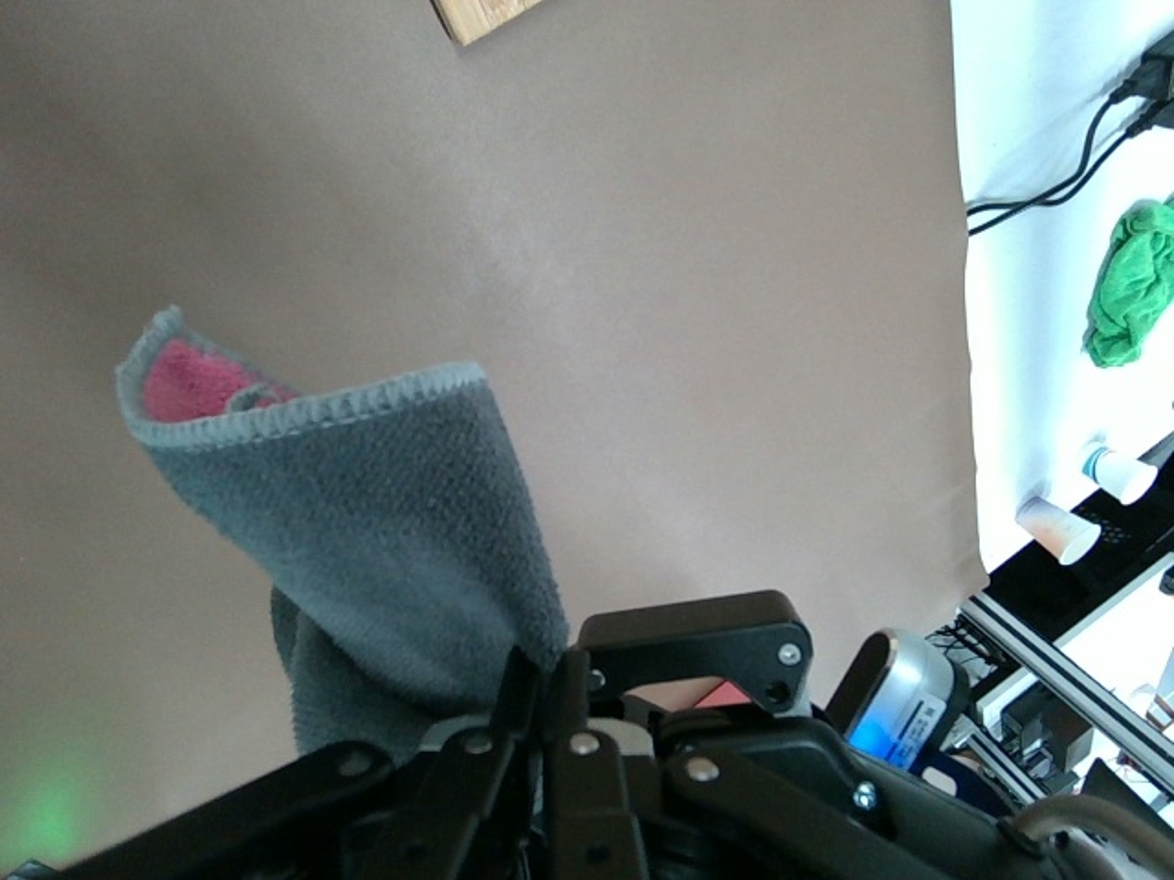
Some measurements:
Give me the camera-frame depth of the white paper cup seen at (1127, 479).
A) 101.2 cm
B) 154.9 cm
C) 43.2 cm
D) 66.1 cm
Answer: A
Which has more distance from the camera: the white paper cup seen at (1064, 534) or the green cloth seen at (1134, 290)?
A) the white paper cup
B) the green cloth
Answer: A
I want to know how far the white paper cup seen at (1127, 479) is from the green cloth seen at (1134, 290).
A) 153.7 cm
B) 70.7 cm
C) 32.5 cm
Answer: C
